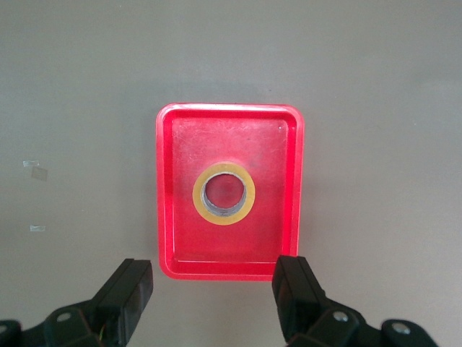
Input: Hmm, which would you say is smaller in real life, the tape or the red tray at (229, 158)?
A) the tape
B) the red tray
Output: A)
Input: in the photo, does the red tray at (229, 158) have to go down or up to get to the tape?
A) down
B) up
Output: A)
